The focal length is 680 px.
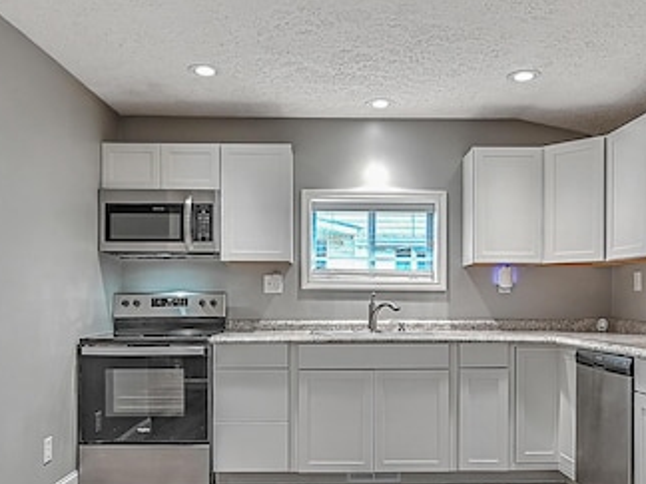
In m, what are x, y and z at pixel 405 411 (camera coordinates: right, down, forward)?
(0.48, 0.98, 3.85)

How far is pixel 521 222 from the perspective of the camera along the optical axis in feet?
14.2

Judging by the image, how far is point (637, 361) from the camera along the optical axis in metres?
2.91

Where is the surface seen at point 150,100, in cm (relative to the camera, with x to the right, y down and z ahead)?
(-104, -85, 431)

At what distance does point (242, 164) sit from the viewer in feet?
14.3

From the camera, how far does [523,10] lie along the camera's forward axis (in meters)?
2.88

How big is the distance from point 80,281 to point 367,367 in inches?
67.8

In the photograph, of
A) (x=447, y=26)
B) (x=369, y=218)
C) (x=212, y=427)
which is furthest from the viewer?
(x=369, y=218)

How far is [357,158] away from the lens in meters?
4.66

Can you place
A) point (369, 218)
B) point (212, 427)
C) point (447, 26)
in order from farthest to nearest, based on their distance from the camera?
1. point (369, 218)
2. point (212, 427)
3. point (447, 26)

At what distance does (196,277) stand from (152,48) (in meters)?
1.67

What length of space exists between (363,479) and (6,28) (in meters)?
2.90

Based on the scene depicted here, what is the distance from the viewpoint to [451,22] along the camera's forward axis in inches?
119

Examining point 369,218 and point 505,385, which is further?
point 369,218

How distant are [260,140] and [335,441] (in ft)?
6.77

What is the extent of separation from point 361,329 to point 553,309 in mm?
1323

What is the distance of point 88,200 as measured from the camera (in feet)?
13.6

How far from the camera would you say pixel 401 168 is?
15.2 feet

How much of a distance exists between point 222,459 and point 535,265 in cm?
239

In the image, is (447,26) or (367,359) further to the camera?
(367,359)

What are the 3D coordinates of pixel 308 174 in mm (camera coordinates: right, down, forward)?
(-94, -443, 4651)

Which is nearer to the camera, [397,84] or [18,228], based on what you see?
[18,228]

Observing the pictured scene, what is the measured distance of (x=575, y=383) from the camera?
361 cm
